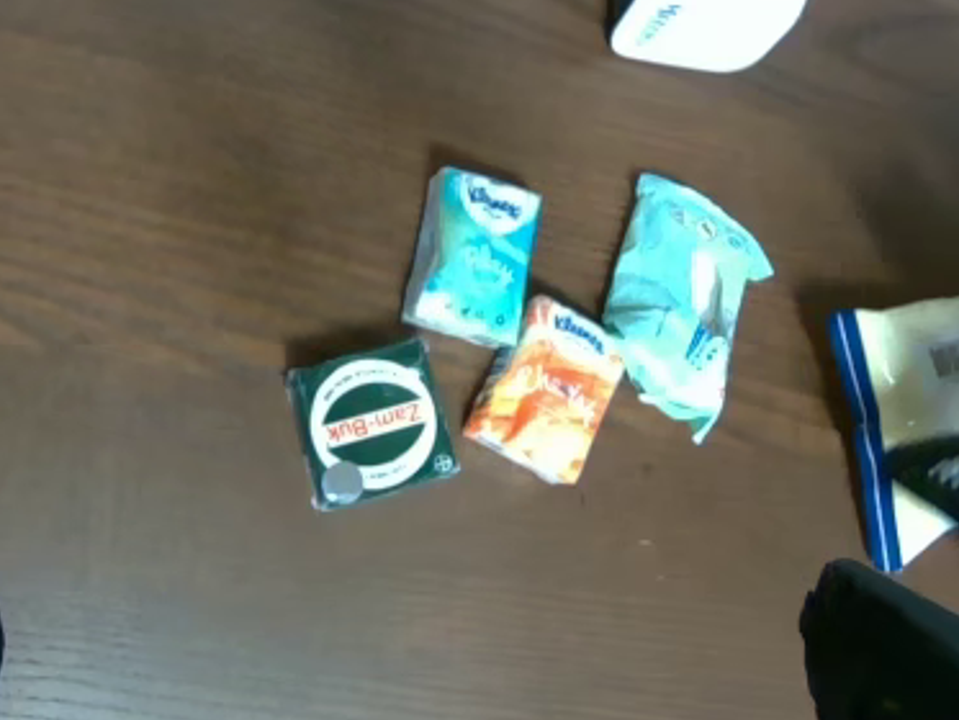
- What would you say the width of the orange packet at 551,387 is?
- about 5.3 cm
- How wide is the tissue packet at 687,263, so I know how far to open the claw?
- about 6.0 cm
- Estimate depth: the tissue packet at 687,263.
- about 39.9 cm
- depth from camera for the orange packet at 551,387
- about 37.6 cm
